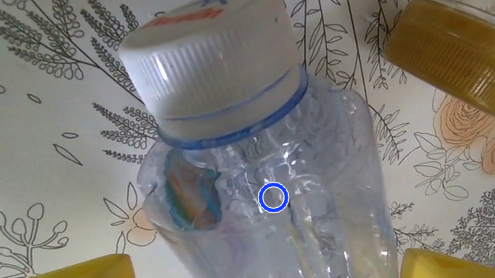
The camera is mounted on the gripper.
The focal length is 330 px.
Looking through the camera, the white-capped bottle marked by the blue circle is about 4 inches away.
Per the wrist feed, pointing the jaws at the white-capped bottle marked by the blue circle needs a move up.
